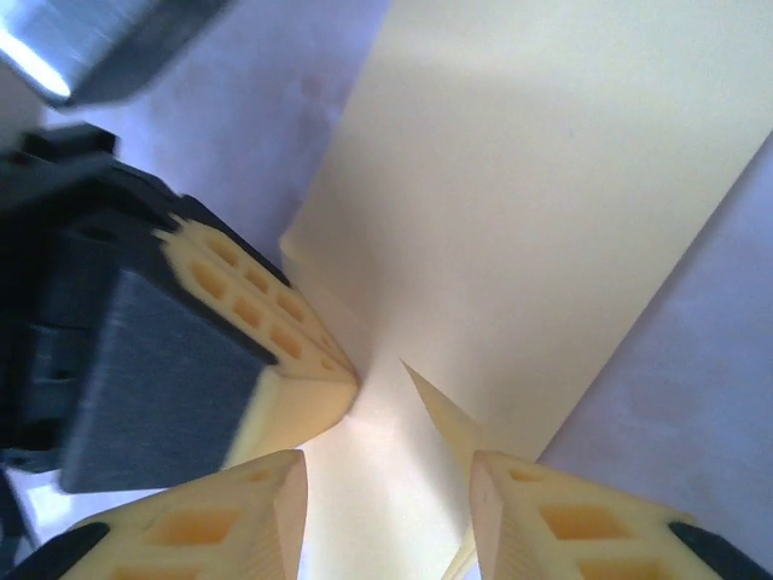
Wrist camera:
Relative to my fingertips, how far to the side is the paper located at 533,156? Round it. Roughly 3 cm to the right for the paper located at 533,156.
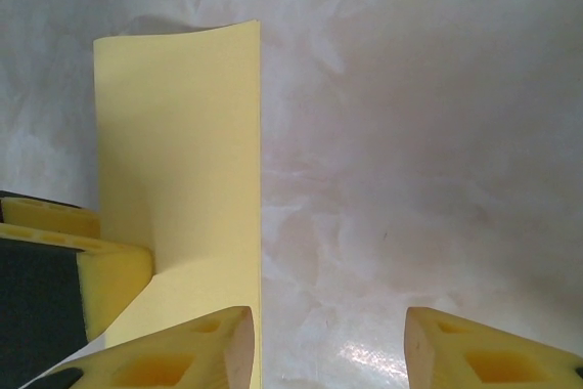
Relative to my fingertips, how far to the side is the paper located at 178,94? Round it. Roughly 7 cm to the left for the paper located at 178,94.
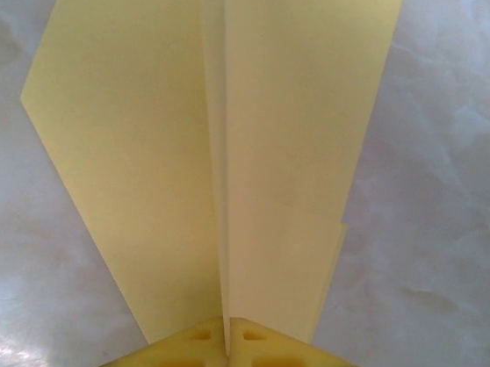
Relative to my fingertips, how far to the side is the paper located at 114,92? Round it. Roughly 3 cm to the left for the paper located at 114,92.
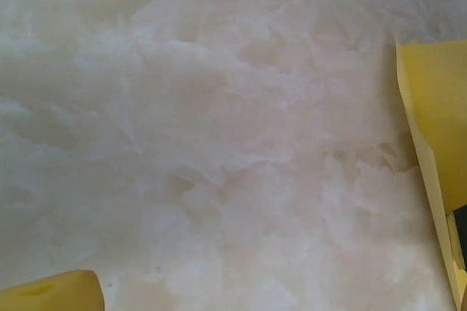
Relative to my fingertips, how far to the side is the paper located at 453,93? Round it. Roughly 11 cm to the right for the paper located at 453,93.
